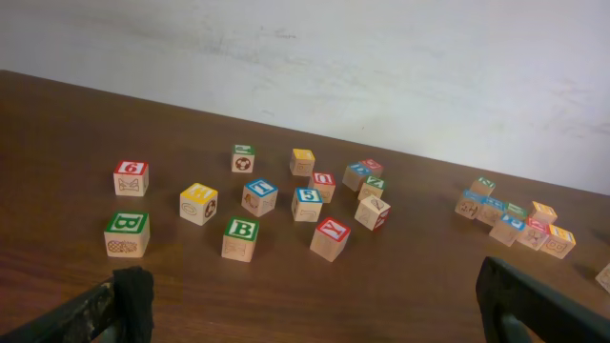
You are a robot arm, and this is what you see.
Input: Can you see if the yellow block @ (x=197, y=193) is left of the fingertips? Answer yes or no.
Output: Yes.
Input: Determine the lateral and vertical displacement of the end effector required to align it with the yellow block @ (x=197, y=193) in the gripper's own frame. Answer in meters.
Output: The gripper should go 0.119 meters to the left and 0.099 meters down.
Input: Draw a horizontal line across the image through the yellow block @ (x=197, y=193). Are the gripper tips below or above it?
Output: In the image, the gripper tips are below the yellow block @ (x=197, y=193).
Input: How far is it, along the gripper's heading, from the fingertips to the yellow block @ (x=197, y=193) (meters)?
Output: The yellow block @ (x=197, y=193) is 0.225 meters ahead.
